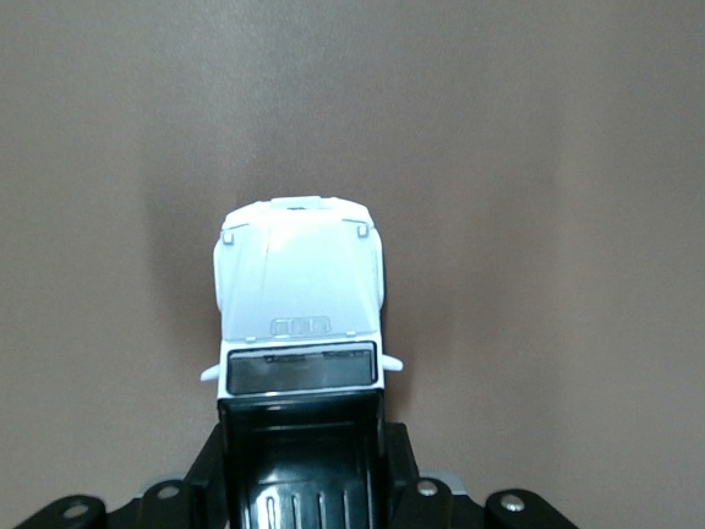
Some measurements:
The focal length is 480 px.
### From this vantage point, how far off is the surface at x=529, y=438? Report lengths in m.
0.177 m

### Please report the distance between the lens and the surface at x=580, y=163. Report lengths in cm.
16.9 cm

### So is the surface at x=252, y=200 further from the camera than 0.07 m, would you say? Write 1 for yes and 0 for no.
1

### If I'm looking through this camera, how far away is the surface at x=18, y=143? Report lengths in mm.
154 mm

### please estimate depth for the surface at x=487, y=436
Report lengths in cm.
17.6 cm

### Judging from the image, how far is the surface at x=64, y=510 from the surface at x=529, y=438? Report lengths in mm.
150 mm

